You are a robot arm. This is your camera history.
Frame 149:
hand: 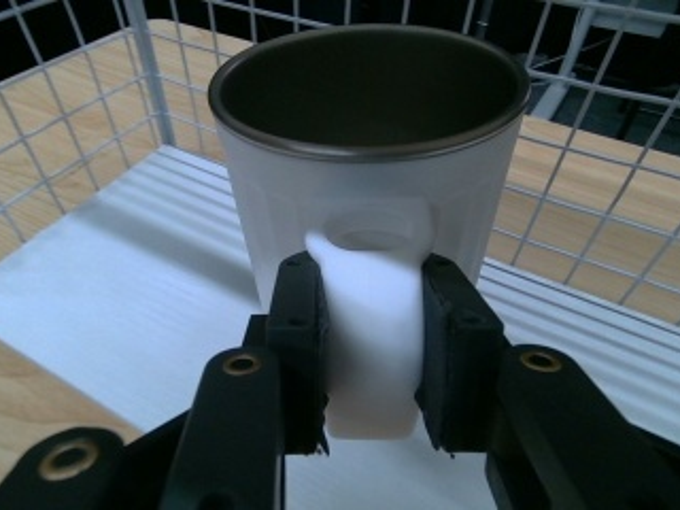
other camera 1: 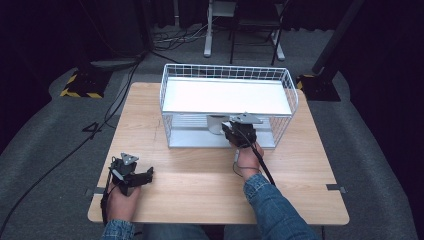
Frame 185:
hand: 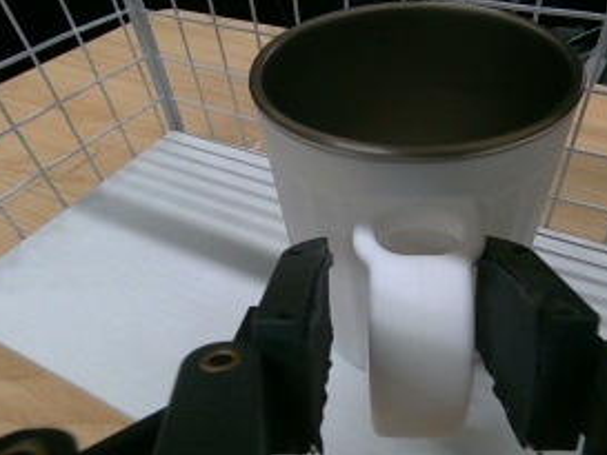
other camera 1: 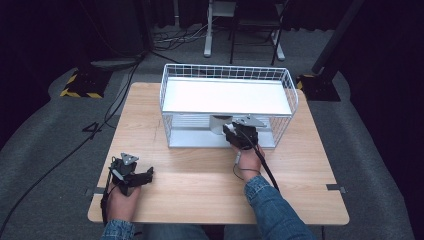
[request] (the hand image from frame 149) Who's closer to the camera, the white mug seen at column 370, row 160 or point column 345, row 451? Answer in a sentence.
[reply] Of the white mug seen at column 370, row 160 and point column 345, row 451, the lower depth value goes to the white mug seen at column 370, row 160.
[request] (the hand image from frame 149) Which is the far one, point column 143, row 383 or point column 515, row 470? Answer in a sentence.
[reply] Depth comparison of point column 143, row 383 and point column 515, row 470: the farther is point column 143, row 383.
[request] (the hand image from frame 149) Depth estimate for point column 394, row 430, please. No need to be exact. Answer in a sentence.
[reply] The camera sees point column 394, row 430 at a depth of 9 cm.
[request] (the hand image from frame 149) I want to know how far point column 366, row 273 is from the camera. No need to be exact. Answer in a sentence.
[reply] Relative to the camera, point column 366, row 273 sits at a depth of 8 cm.
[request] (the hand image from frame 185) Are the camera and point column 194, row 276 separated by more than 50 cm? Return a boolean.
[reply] False
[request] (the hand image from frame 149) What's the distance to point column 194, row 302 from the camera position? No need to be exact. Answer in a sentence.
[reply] The range from the camera to point column 194, row 302 is 22 cm.
